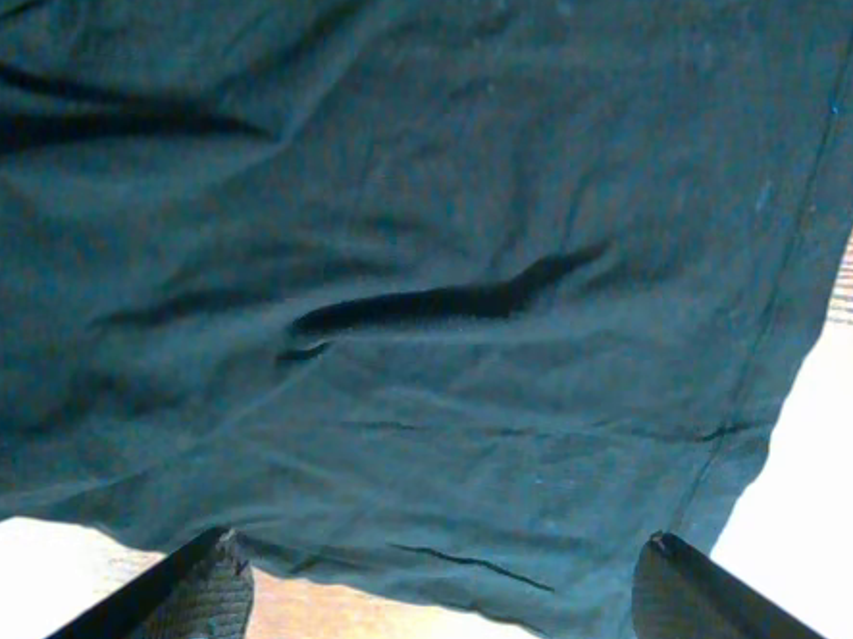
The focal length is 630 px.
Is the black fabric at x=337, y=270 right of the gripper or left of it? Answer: Pretty sure it's left.
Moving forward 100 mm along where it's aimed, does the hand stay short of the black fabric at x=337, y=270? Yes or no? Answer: Yes
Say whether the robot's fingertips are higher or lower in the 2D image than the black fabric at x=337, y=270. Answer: In the 2D image, the robot's fingertips appear lower than the black fabric at x=337, y=270.
